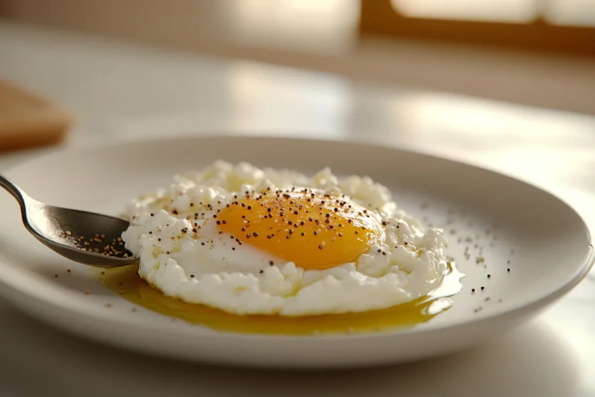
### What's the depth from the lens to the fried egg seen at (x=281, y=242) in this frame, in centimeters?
29.5 cm or so.

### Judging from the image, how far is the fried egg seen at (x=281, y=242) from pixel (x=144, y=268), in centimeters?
approx 4.1 cm

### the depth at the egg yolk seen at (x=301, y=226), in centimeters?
30.0 cm, roughly.

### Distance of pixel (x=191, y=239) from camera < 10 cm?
nope

